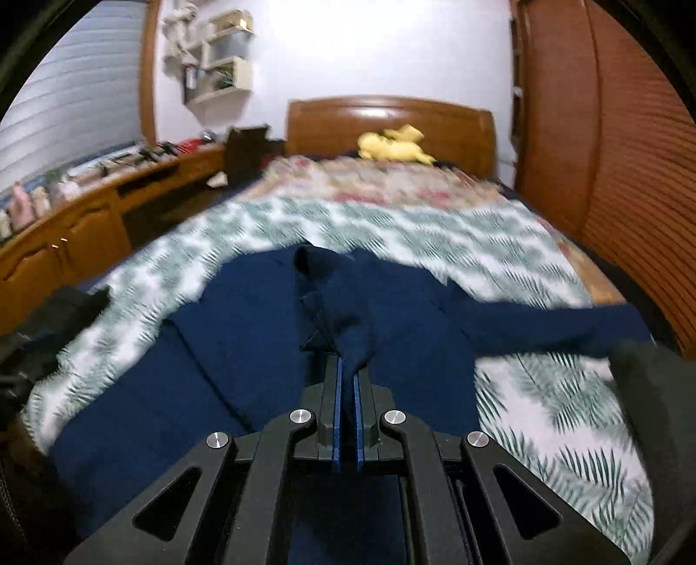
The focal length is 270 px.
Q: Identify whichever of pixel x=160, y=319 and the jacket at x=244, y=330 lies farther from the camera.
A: pixel x=160, y=319
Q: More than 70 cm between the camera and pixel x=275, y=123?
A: yes
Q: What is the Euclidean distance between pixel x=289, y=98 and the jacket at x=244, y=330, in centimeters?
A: about 193.1 cm
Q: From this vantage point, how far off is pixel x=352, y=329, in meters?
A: about 0.198 m
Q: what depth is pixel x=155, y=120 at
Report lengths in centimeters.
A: about 121.4 cm
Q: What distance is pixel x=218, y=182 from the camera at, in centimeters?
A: about 137.0 cm
